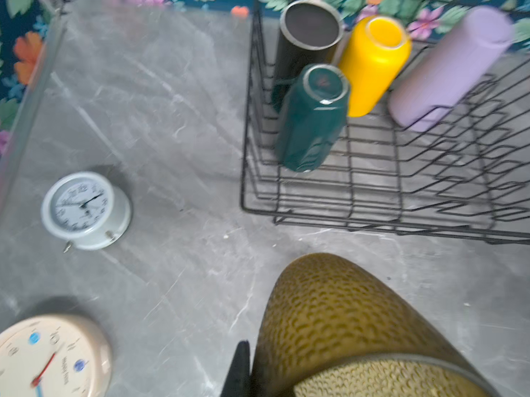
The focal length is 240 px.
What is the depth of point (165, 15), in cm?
44.3
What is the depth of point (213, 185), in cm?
36.1
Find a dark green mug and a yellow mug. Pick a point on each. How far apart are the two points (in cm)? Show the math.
Dark green mug: pixel (315, 102), depth ≈ 24.9 cm
Yellow mug: pixel (377, 51), depth ≈ 29.5 cm
Offset in the image plane ≈ 11.9 cm
Depth offset = 29.5 - 24.9 = 4.6 cm
Straight-line distance = √(offset in the image plane² + depth offset²) = √(11.9² + 4.6²) = 12.8 cm
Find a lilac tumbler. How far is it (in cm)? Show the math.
Position in the image: (468, 50)
Edges: (431, 49), (471, 88)
Size in the image = √((471 - 431)² + (88 - 49)²) = 56 px
Physical size ≈ 7.1 cm
Depth = focal length × physical size / size in the image = 240 × 7.1 / 56 = 30.4 cm
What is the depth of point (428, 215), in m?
0.378
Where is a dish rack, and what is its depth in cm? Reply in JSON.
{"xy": [504, 175], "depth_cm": 41.3}
